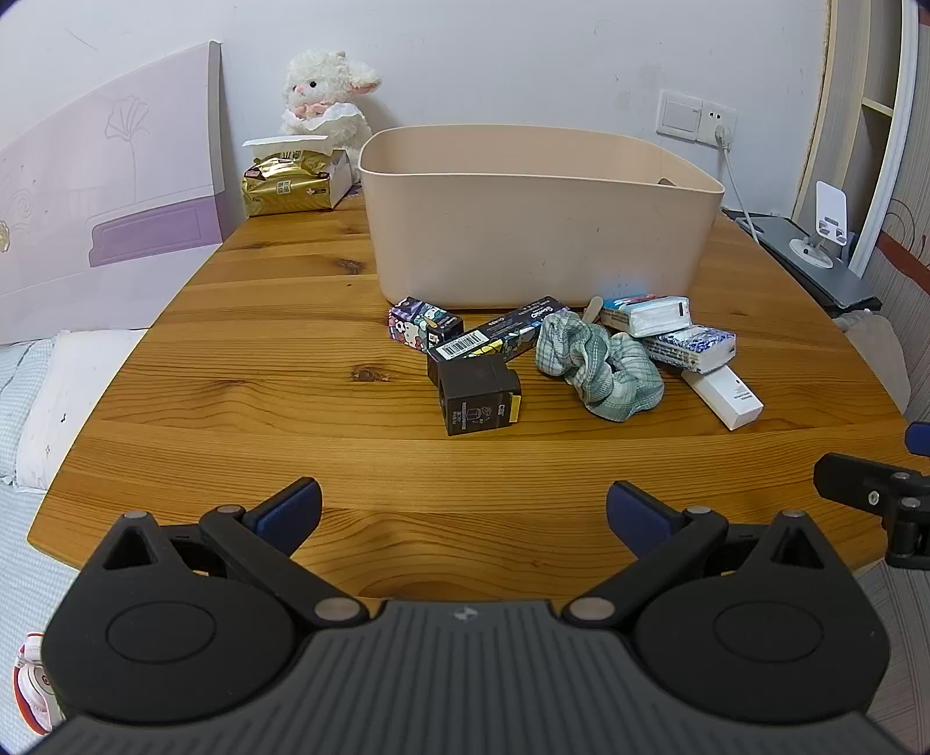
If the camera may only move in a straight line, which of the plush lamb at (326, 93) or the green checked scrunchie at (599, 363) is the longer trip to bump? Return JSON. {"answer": "the plush lamb"}
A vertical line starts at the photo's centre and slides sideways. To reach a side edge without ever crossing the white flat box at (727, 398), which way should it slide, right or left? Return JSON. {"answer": "left"}
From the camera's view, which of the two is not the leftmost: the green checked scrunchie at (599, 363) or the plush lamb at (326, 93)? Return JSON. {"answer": "the green checked scrunchie"}
